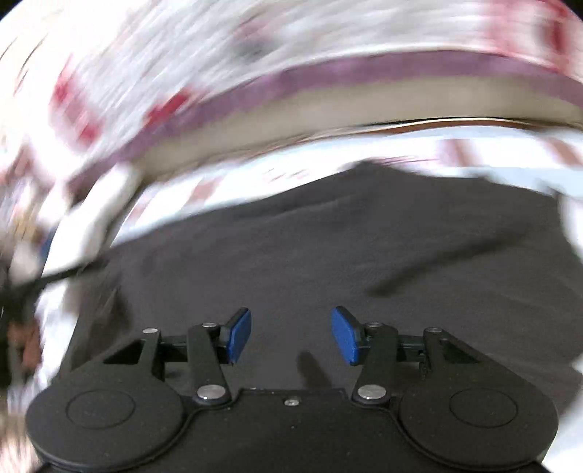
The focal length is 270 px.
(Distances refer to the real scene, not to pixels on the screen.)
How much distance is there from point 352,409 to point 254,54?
0.454 metres

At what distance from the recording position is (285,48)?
0.327 metres

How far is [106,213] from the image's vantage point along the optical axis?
0.516 meters

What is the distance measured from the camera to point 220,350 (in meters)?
0.090

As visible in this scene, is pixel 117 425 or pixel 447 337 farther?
pixel 447 337

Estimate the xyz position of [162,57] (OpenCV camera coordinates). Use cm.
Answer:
(-23.2, -34.4, 35.2)

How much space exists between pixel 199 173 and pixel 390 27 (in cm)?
48.8

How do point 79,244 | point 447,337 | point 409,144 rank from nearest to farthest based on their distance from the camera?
point 447,337, point 409,144, point 79,244

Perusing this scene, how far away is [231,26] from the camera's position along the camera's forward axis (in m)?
0.302

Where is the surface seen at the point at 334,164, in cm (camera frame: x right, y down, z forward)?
(6.7, -14.0, 42.8)

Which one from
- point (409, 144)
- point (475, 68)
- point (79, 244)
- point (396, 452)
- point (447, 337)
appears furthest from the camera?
point (79, 244)

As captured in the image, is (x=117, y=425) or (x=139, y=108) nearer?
(x=117, y=425)

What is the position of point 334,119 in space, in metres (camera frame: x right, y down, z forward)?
(0.070, -0.226, 0.427)

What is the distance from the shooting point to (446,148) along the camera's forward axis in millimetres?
358

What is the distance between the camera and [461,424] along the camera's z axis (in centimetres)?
4.1

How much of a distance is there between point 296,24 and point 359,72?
0.390ft

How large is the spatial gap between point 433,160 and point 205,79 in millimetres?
401

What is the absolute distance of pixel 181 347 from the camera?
86mm

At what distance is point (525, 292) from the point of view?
17.9cm

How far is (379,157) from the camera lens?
1.312 feet

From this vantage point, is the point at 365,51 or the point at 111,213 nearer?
the point at 365,51

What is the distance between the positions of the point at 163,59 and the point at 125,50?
0.314 ft

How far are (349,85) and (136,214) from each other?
54.2cm
